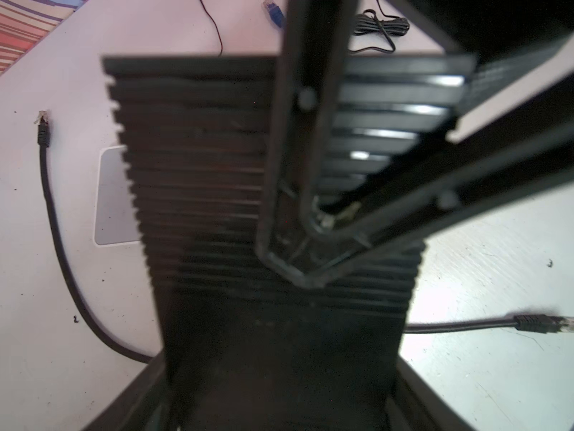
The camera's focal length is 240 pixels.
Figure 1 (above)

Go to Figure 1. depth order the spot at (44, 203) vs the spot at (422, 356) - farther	The spot at (44, 203)
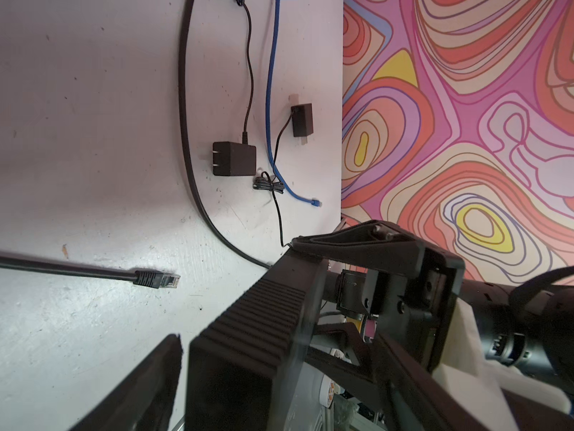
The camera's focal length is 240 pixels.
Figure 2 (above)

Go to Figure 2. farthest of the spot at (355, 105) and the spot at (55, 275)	The spot at (355, 105)
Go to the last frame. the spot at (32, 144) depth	13.8 cm
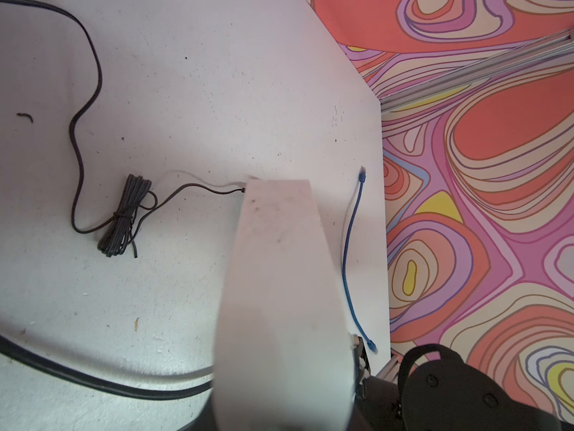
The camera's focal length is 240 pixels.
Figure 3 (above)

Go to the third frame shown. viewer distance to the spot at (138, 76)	20.6 cm
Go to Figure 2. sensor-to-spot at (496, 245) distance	64.9 cm
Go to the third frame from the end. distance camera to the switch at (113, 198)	24.6 cm
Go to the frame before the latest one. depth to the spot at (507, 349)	16.6 cm
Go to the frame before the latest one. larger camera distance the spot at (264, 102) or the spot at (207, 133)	The spot at (264, 102)
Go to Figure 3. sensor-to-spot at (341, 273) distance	48.4 cm
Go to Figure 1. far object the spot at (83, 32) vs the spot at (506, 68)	The spot at (83, 32)
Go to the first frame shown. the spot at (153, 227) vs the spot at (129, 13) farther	The spot at (129, 13)
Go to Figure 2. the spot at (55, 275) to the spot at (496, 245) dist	85.5 cm
